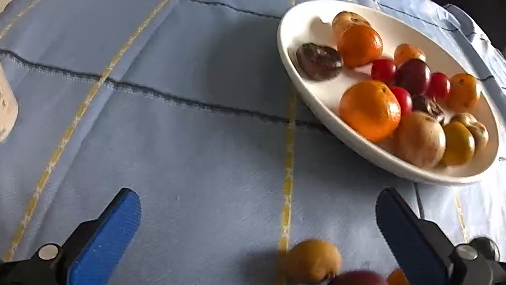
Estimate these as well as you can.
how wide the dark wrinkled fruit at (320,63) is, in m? 0.041 m.
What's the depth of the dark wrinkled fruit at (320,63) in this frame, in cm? 24.2 cm.
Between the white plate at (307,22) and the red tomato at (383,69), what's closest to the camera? The red tomato.
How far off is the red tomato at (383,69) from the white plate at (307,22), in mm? 97 mm.
